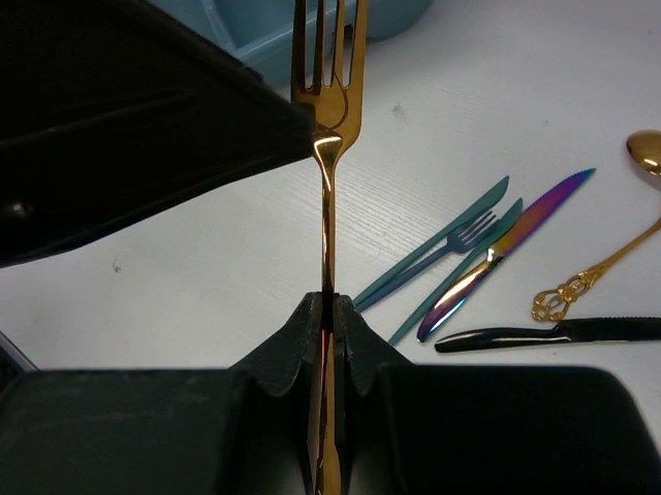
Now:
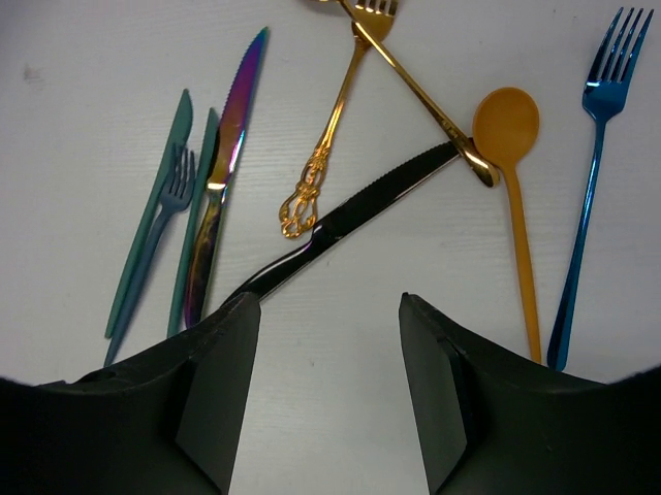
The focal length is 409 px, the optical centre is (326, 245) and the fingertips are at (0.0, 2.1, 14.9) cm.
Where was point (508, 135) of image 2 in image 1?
out of view
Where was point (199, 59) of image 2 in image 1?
[529, 163]
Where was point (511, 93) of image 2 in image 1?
out of view
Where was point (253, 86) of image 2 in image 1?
[562, 202]
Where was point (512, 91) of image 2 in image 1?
out of view
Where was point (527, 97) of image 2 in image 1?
out of view
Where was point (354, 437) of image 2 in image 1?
out of view
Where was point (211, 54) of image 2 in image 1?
[540, 164]
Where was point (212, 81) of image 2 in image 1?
[530, 182]
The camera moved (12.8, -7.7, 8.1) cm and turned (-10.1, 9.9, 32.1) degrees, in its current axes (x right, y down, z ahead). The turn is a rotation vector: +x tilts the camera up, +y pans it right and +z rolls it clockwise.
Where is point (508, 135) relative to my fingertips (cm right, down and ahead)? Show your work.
Same point in image 1: out of view, so can't triangulate
Estimated depth ≈ 24.4 cm
Right of the camera ≈ 11.0 cm
Down from the camera ≈ -6.7 cm
From the fingertips = (right, down, depth) - fingertips = (11.0, -6.7, 24.4) - (0.0, 2.1, 14.9) = (11.0, -8.8, 9.5) cm
Between the fingers? no
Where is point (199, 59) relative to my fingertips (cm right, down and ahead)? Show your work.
Same point in image 1: (529, 163)
Lens distortion: small
With the camera's turn undone = (529, 163) rotated by (10.1, -9.9, -32.1) degrees = (368, 15)
Shift in x = 368 - 199 = 169 px
Pixels from centre = 368 - 326 = 42 px
Depth = (focal length × move right - pixels from centre × move ahead) / shift = (409 × 12.8 - 42 × 8.1) / 169 = (5235.2 - 340.2) / 169 = 4895 / 169 = 29.0 cm
Right of the camera ≈ -9.1 cm
Down from the camera ≈ -13.4 cm
From the fingertips = (right, down, depth) - fingertips = (-9.1, -13.4, 29.0) - (0.0, 2.1, 14.9) = (-9.1, -15.5, 14.1) cm
Between the fingers? no
